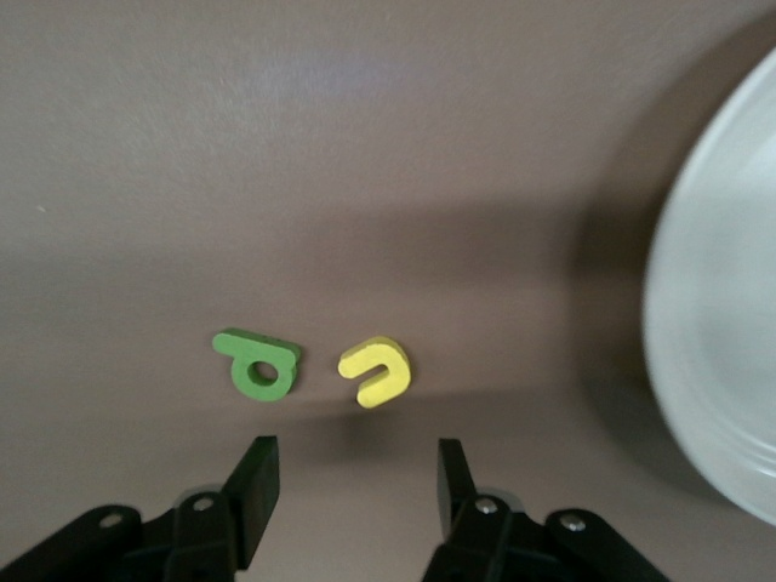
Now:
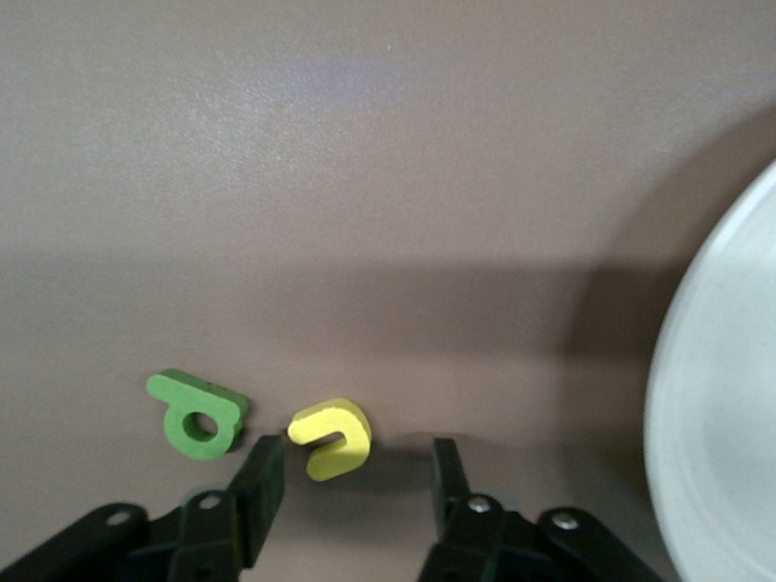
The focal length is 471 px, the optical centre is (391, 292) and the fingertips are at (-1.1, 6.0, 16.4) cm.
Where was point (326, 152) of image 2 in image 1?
[343, 119]
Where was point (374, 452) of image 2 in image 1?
[414, 378]
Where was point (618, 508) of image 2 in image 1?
[630, 405]
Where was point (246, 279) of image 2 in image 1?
[285, 241]
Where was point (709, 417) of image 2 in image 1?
[703, 317]
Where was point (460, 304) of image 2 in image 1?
[474, 242]
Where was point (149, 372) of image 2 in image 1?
[213, 332]
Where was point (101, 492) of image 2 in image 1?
[184, 440]
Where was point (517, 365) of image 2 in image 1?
[529, 291]
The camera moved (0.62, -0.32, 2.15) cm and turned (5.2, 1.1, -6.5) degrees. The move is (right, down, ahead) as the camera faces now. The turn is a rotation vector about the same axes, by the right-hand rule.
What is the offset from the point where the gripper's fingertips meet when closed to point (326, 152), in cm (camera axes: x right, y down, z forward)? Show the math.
Match in image 1: (343, 119)
Lens distortion: small
Corrected for the turn = (343, 119) rotated by (-5.2, -1.1, 6.5) degrees = (352, 161)
Parallax in x = 352 - 326 = 26 px
Pixels from centre = 352 - 391 = -39 px
Depth = (focal length * move right - pixels from centre * move ahead) / parallax = (471 * 0.62 - (-39) * 2.15) / 26 = (292.02 - (-83.85)) / 26 = 375.87 / 26 = 14.5 cm
Right of the camera = (x - centre x) * depth / focal length = (326 - 391) * 14.5 / 471 = -2.0 cm
Down from the camera = (y - centre y) * depth / focal length = (152 - 292) * 14.5 / 471 = -4.3 cm
From the fingertips = (right, down, depth) - fingertips = (-2.0, -4.3, 14.5) - (-1.1, 6.0, 16.4) = (-0.9, -10.3, -1.9) cm
Between the fingers? no
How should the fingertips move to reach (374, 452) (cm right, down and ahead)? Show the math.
Match in image 1: (414, 378)
Lens distortion: small
Corrected for the turn = (414, 378) rotated by (-5.2, -1.1, 6.5) degrees = (393, 424)
Parallax in y = 424 - 452 = -28 px
Pixels from centre = 424 - 292 = 132 px
Depth = (focal length * move down - pixels from centre * move ahead) / parallax = (471 * (-0.32) - 132 * 2.15) / (-28) = (-150.72 - 283.8) / (-28) = -434.52 / (-28) = 15.5 cm
Right of the camera = (x - centre x) * depth / focal length = (374 - 391) * 15.5 / 471 = -0.6 cm
Down from the camera = (y - centre y) * depth / focal length = (452 - 292) * 15.5 / 471 = 5.3 cm
From the fingertips = (right, down, depth) - fingertips = (-0.6, 5.3, 15.5) - (-1.1, 6.0, 16.4) = (0.5, -0.7, -0.9) cm
Between the fingers? yes
